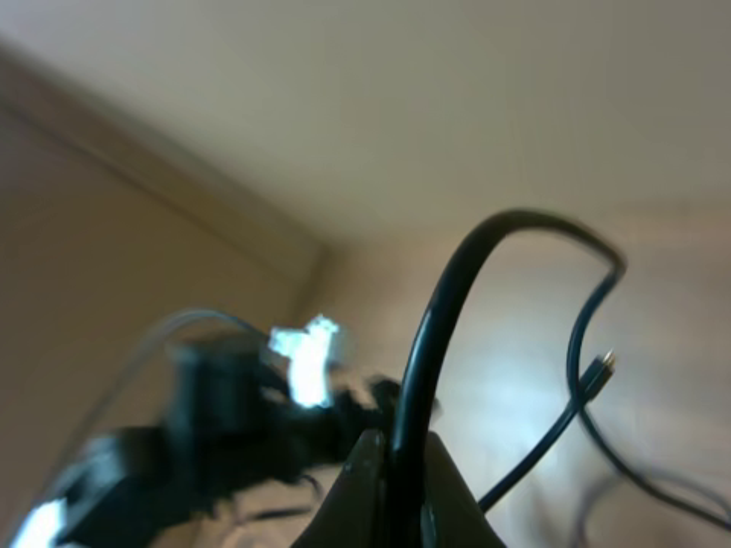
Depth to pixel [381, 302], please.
92.6 cm.
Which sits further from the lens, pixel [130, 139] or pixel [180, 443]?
Pixel [130, 139].
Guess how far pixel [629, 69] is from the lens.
41.4 cm.
